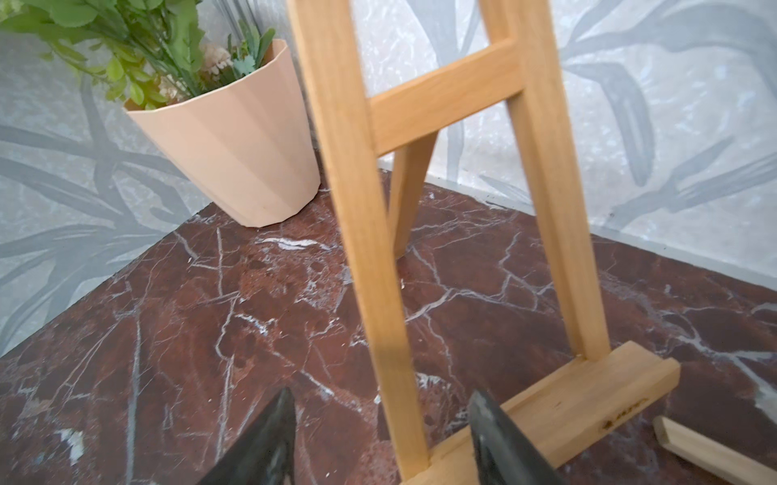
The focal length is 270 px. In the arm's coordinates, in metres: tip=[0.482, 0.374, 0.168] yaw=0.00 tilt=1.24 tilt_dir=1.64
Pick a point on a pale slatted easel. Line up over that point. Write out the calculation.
Pale slatted easel: pixel (605, 386)
Spot straight below the gripper: (410, 447)
Offset right in the image: about 0.120 m
Offset up in the image: about 0.028 m
Image right, in the arm's axes = (cos(yaw), sin(yaw)) = (cos(0.00), sin(0.00)) = (1.000, 0.000)
Image up, in the arm's axes = (-sin(yaw), cos(yaw)) = (0.000, 1.000)
Move = offset right * image right + offset up * image up = 0.120 * (1.000, 0.000) + 0.028 * (0.000, 1.000) = (0.120, 0.028) m
Target = tip + move = (0.482, 0.374) + (0.120, 0.028) = (0.602, 0.402) m
Length of the move = sqrt(0.120^2 + 0.028^2) = 0.123 m
Lined up already (within 0.02 m)? 0.123 >= 0.02, so no
